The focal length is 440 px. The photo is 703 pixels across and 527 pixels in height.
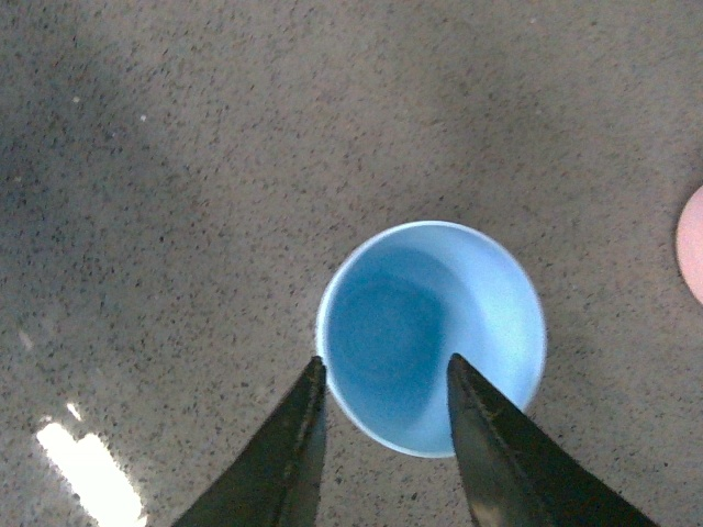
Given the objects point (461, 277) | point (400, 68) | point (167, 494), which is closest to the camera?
point (461, 277)

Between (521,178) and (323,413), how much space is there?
216 millimetres

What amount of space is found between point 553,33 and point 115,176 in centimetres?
26.7

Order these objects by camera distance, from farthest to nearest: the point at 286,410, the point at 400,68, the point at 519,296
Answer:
the point at 400,68 → the point at 519,296 → the point at 286,410

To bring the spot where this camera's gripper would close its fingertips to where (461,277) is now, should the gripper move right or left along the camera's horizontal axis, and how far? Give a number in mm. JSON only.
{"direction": "right", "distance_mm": 38}

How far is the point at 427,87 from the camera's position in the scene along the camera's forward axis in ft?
0.82

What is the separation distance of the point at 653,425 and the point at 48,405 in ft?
1.07

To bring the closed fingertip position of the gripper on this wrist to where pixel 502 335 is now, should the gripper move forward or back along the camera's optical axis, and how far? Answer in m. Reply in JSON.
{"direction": "forward", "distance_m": 0.066}

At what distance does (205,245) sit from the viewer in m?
0.22

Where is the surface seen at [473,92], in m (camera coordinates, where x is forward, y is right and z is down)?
(0.255, 0.071, -0.103)

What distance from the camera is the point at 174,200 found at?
0.718 ft

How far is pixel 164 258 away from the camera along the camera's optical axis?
0.708ft

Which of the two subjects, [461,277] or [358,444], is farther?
[358,444]

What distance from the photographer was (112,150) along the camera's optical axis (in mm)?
215

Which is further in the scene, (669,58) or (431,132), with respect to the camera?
(669,58)

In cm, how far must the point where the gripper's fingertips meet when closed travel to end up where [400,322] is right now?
12.8

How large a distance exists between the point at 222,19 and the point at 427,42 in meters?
0.12

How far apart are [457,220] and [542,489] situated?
0.20 metres

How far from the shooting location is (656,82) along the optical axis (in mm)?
280

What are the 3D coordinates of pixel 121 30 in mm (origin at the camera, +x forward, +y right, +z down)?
(221, -117, -122)

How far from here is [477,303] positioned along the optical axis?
7.16 inches

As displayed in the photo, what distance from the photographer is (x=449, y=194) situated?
247 mm

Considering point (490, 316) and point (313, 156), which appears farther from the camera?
point (313, 156)

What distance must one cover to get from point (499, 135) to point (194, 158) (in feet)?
0.56

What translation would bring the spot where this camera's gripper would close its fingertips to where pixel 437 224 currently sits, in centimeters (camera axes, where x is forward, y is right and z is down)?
(5.0, 2.2, -3.8)

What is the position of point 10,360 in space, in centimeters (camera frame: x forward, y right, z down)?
(20.0, -15.8, 4.2)

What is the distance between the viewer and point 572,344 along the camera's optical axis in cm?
25.3
